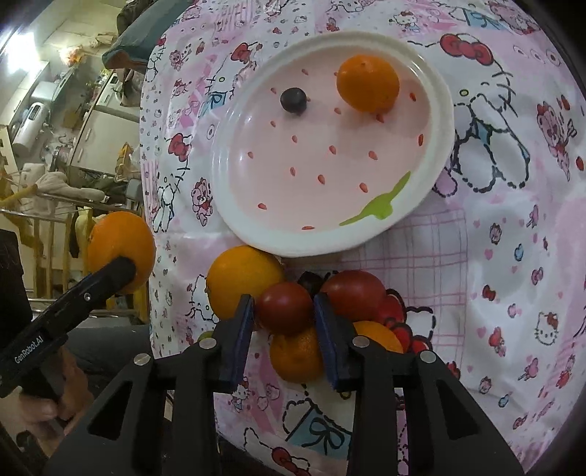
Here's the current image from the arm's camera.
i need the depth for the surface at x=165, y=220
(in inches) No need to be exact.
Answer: roughly 10 inches
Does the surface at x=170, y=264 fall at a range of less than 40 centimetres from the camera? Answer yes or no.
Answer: yes
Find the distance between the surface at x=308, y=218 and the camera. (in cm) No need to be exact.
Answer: roughly 15 centimetres
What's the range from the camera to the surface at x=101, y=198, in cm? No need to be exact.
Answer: roughly 100 centimetres
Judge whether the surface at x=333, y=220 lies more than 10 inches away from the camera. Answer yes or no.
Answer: no
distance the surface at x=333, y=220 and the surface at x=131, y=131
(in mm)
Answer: roughly 2720 millimetres
